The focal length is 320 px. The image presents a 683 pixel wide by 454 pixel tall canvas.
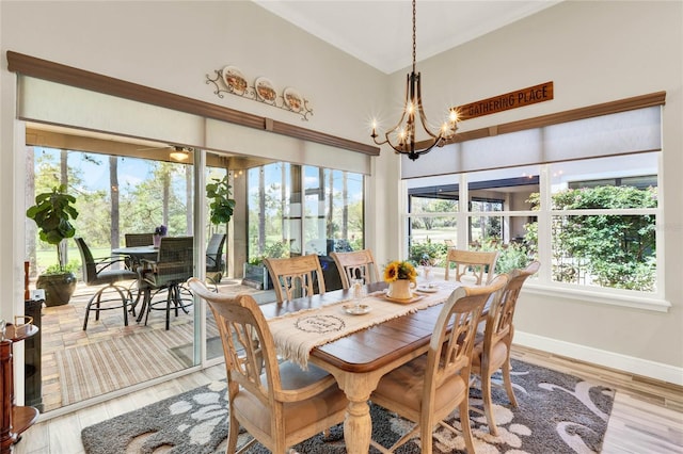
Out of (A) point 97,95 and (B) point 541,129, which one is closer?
(A) point 97,95

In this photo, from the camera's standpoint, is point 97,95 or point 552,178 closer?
point 97,95

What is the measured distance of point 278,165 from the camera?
3.49 meters

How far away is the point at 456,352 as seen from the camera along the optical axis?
1627 mm

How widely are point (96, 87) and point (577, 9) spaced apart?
13.7 feet

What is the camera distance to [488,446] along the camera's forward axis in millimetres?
1871

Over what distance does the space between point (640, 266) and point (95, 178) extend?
4656 millimetres

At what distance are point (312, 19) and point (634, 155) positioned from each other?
3411 mm

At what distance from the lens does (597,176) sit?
3062 mm

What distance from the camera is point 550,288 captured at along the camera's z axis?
324 centimetres

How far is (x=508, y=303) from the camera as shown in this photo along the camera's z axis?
1968mm

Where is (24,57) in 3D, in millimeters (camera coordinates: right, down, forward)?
(-1935, -1038, 1943)

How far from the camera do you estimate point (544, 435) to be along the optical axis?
6.46 feet

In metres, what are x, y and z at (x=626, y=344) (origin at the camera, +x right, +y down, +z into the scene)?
(2.53, 1.05, 2.83)

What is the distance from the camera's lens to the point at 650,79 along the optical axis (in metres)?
2.70

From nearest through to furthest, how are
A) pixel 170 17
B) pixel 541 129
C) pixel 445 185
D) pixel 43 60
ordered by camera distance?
pixel 43 60 < pixel 170 17 < pixel 541 129 < pixel 445 185

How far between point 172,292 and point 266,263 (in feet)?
4.23

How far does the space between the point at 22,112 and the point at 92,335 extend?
1721 millimetres

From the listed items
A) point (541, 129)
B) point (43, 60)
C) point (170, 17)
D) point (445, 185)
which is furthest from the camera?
point (445, 185)

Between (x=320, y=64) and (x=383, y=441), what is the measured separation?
3730 mm

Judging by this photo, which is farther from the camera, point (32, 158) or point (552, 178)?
point (552, 178)

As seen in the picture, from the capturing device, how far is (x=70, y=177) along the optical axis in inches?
91.6

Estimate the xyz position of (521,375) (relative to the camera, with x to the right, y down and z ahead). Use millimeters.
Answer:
(1542, 1277, 2734)
